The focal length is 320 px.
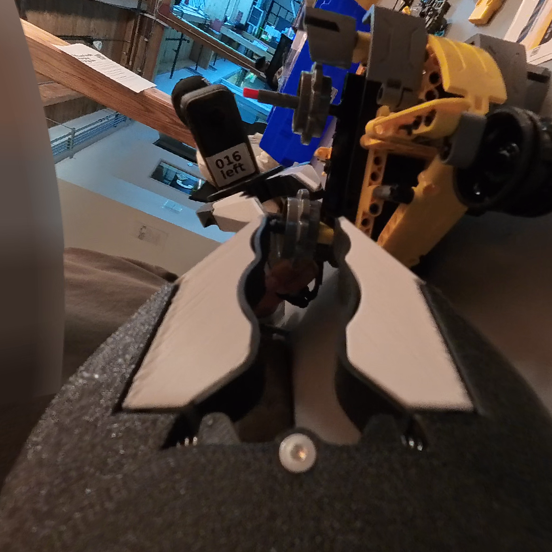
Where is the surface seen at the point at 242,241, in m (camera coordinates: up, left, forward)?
(0.013, 0.011, 0.115)

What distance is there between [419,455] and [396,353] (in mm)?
23

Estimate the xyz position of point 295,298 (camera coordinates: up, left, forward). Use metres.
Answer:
(-0.021, -0.020, 0.304)

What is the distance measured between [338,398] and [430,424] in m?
0.027

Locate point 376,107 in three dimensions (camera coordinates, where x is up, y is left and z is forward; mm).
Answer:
(78, -47, 138)

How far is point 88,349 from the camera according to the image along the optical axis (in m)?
0.277

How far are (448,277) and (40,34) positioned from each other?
240.5 cm

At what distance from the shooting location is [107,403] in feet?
0.225

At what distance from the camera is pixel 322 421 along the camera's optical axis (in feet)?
0.780

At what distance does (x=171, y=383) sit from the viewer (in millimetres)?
71

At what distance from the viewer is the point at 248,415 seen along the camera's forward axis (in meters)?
0.278

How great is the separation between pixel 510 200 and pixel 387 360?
6.3 cm

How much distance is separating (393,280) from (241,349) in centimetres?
4.9

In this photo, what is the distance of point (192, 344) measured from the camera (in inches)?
3.13

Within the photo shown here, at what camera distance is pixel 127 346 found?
80 millimetres

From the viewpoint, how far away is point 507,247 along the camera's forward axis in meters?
0.137

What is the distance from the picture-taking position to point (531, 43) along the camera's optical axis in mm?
161
